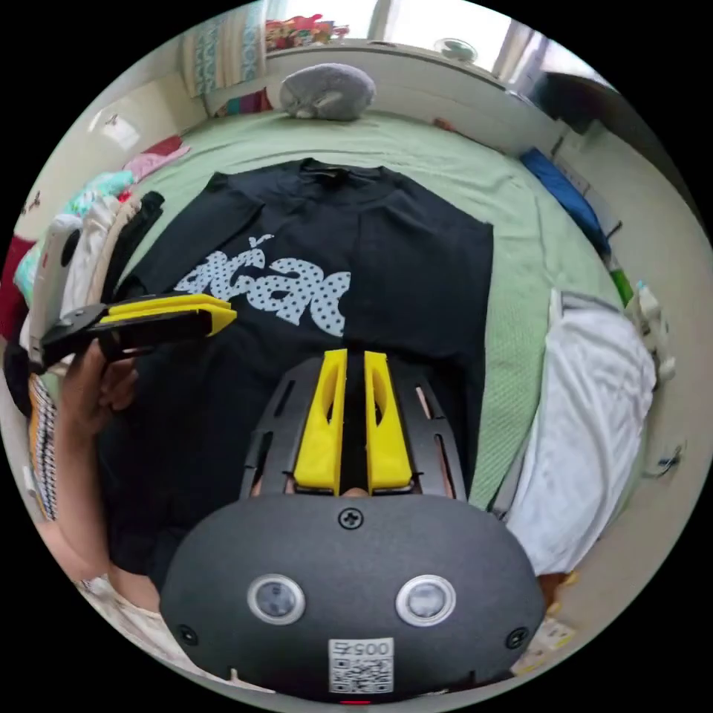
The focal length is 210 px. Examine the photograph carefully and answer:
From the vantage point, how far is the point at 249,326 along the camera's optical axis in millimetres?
179

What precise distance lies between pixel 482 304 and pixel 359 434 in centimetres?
16.4

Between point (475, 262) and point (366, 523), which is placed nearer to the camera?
point (366, 523)

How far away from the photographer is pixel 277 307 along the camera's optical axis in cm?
18.5

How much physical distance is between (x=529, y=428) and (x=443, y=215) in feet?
0.935

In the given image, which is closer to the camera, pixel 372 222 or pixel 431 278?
pixel 431 278

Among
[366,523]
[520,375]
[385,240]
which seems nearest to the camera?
[366,523]

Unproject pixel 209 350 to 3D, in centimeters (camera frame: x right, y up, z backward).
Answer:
(-14.4, 0.9, -17.0)

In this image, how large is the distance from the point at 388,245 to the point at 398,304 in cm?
8.0

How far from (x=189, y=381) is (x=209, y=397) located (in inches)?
1.26

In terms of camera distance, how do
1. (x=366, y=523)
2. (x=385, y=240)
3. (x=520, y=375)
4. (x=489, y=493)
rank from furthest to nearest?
(x=385, y=240) > (x=520, y=375) > (x=489, y=493) > (x=366, y=523)

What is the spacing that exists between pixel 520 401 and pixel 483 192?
16.83 inches

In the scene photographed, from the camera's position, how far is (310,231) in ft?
0.704

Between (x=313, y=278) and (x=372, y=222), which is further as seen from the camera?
(x=372, y=222)

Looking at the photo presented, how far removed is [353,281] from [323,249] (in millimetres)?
56

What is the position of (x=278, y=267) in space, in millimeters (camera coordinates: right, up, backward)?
(-85, 99, -198)

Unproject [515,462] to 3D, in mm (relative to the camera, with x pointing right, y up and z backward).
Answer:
(152, -99, -149)

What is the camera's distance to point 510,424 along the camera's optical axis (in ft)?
0.536

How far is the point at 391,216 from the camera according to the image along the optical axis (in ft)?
0.744

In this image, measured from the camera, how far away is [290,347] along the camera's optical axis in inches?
6.83

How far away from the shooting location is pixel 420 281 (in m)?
0.190

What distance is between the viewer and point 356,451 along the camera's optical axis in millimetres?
146

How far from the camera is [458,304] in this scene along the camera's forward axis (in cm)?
17.6
